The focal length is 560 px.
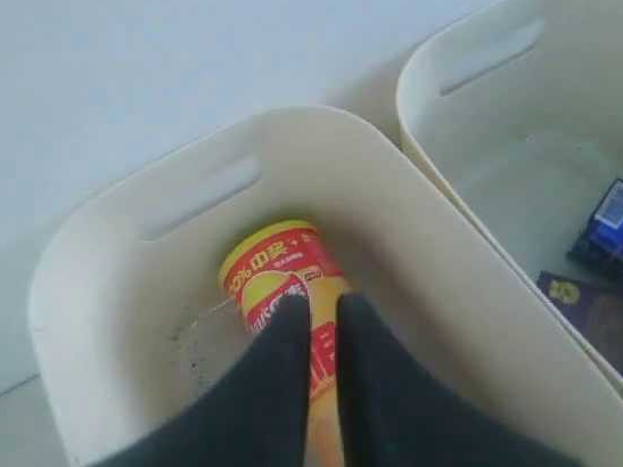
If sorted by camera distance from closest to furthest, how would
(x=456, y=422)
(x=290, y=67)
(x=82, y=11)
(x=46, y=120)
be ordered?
(x=456, y=422) < (x=82, y=11) < (x=46, y=120) < (x=290, y=67)

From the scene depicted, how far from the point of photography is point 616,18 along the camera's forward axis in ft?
1.009

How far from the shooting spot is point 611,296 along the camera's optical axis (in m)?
0.326

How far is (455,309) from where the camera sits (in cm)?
27.5

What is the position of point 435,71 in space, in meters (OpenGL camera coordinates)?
(0.065, 0.085, -0.291)

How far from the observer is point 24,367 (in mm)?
361

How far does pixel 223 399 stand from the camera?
7.7 cm

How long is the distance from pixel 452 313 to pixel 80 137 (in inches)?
7.43

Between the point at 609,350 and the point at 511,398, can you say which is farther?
the point at 609,350

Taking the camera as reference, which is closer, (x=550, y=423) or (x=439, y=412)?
(x=439, y=412)

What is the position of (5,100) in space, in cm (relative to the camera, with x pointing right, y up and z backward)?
(-11.0, 4.8, -20.3)

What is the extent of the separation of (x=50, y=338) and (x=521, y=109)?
0.310m

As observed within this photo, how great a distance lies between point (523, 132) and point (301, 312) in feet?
1.108

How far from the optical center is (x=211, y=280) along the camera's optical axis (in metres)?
0.351

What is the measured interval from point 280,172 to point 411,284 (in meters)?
0.095

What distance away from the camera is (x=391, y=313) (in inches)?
13.38

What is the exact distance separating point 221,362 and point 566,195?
25.4 cm

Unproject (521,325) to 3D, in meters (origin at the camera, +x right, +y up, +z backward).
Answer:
(0.084, -0.037, -0.226)

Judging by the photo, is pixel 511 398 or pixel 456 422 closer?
pixel 456 422

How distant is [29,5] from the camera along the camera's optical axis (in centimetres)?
18.1

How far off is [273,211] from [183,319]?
0.309 feet

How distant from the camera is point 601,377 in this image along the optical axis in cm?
19.4

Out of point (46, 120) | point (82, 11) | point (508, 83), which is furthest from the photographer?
point (508, 83)
